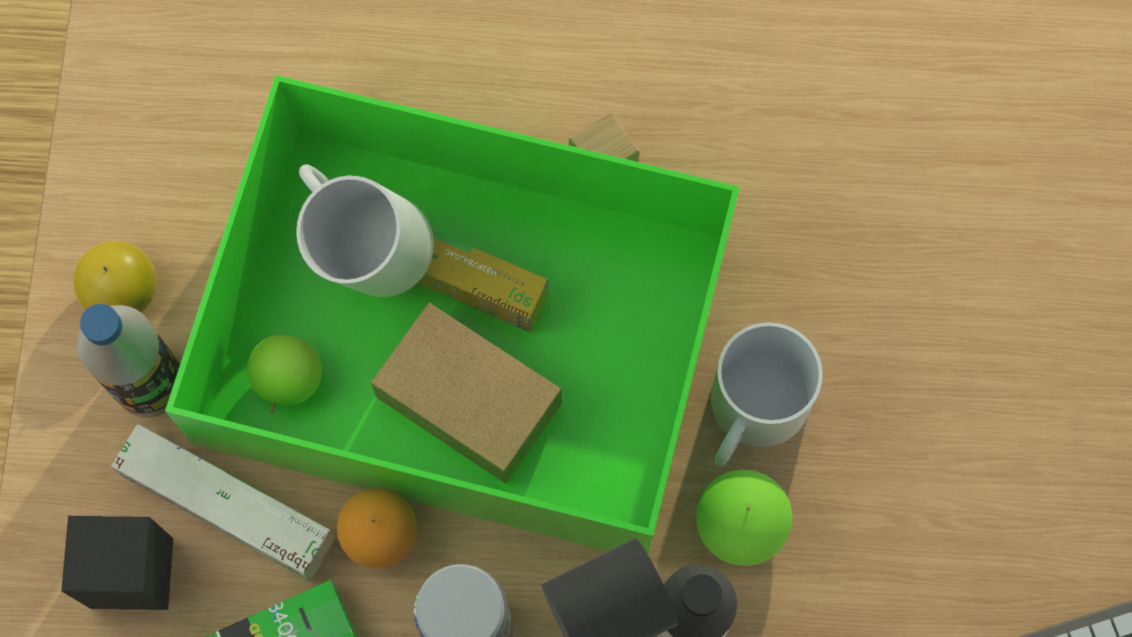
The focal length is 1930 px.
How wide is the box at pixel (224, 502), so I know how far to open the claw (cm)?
4 cm
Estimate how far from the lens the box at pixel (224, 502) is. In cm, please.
160 cm
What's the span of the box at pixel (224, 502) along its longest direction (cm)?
19 cm
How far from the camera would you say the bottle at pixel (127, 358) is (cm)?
153 cm
